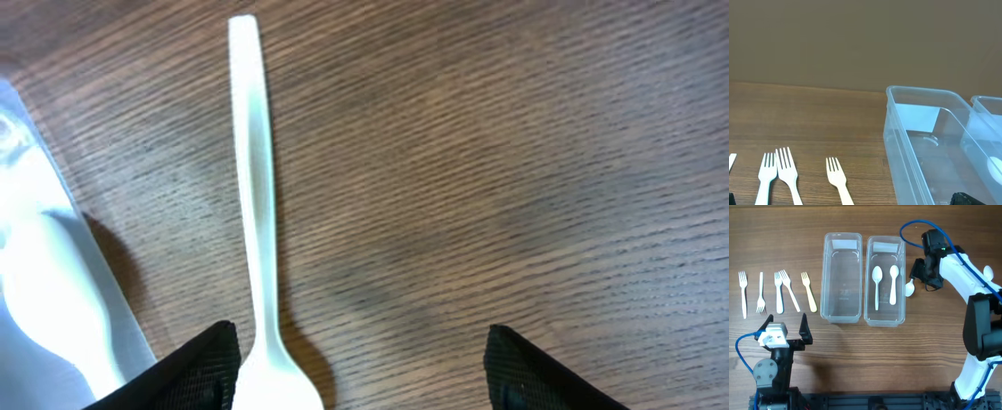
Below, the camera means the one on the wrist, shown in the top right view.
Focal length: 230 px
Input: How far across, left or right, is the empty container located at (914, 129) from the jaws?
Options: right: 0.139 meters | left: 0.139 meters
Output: right: 0.139 meters
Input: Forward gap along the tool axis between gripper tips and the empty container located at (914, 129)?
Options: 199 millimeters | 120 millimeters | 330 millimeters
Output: 330 millimeters
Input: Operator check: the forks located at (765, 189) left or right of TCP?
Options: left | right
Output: left
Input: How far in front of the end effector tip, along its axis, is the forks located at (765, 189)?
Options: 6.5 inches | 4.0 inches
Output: 6.5 inches
